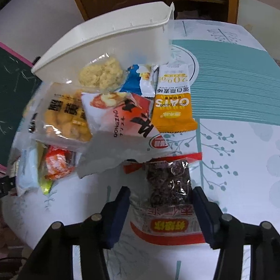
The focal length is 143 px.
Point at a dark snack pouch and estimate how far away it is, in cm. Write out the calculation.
Position in the image: (168, 185)
Opposite edges: (166, 161), (171, 205)
Size in pixels = sqrt((171 - 166)^2 + (205 - 161)^2) = 44 px
Physical size: about 3.8 cm
Distance = focal length * physical size / size in pixels = 143 * 3.8 / 44 = 12.3 cm
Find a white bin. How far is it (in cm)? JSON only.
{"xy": [113, 42], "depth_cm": 15.5}
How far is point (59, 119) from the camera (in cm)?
13.1
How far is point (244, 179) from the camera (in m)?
0.13
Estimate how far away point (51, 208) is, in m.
0.15
